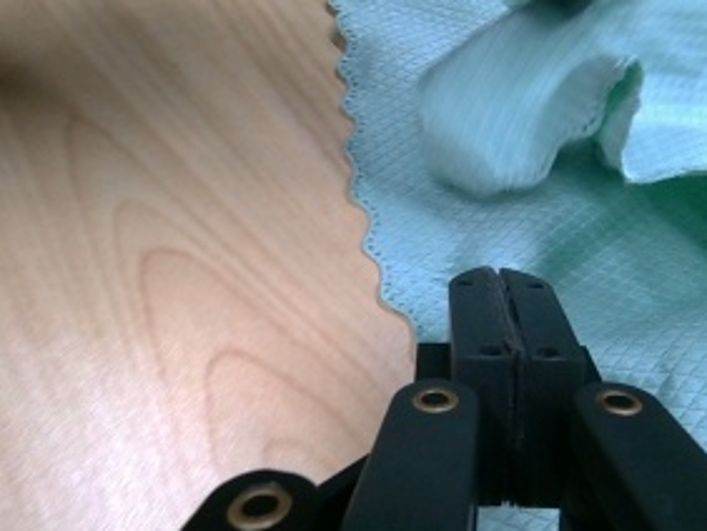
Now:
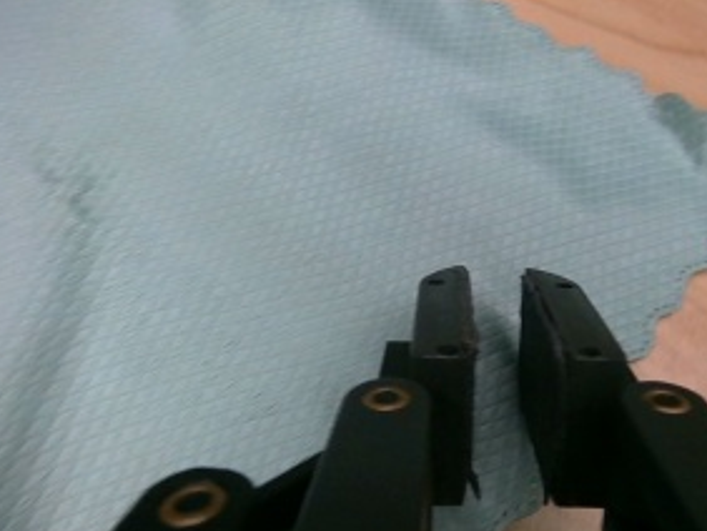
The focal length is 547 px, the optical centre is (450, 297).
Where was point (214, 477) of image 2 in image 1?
on the gripper
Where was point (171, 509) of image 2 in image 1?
on the gripper
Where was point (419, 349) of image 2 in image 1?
on the gripper
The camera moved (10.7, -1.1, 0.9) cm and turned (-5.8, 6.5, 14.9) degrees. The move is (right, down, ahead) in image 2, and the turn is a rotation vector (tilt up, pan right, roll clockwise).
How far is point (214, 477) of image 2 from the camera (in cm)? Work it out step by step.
Match in image 1: it moves with the camera, so can't triangulate
Estimated depth ≈ 6.2 cm
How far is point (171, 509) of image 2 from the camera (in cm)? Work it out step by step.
Match in image 1: it moves with the camera, so can't triangulate
Estimated depth ≈ 5.7 cm
